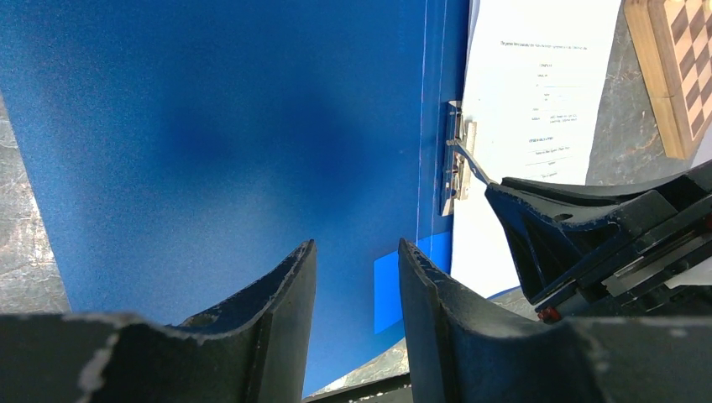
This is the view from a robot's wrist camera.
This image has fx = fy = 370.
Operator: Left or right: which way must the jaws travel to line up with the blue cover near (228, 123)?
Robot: left
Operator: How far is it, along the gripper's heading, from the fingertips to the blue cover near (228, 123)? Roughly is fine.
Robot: 0.09 metres
